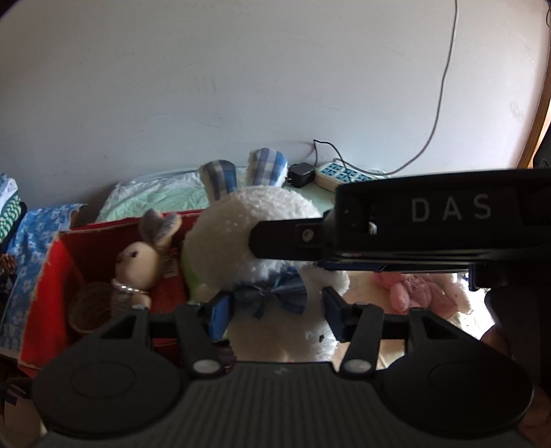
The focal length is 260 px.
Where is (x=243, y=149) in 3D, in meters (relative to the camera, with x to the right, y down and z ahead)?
(-0.101, -0.197, 0.606)

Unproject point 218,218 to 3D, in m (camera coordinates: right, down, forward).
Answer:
(-0.035, -0.006, 0.136)

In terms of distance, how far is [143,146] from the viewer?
0.530 metres

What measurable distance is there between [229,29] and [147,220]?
0.442m

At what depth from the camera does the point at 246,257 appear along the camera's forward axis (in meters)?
0.129

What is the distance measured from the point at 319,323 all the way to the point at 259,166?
120 mm

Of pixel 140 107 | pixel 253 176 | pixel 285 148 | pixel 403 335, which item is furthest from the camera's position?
pixel 285 148

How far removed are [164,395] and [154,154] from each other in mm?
624

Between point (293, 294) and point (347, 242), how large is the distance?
0.067 metres

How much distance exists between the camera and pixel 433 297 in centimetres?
34.1

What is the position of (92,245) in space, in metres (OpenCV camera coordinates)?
(-0.247, 0.022, 0.262)

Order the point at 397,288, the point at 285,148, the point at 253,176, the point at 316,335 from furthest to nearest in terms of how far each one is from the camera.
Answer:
1. the point at 285,148
2. the point at 397,288
3. the point at 253,176
4. the point at 316,335

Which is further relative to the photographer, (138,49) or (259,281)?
(138,49)

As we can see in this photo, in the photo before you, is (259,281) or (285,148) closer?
(259,281)

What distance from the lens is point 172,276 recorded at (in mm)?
267

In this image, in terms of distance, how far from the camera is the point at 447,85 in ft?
1.915

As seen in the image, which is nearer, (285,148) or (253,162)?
(253,162)

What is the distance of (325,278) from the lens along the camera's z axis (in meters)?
0.141

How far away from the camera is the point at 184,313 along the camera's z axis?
9.0 cm

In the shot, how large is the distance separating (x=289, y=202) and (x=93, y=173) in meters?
0.646

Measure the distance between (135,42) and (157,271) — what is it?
0.499m

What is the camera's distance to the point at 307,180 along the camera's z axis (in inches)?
23.79

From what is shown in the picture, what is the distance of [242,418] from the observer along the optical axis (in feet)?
0.138
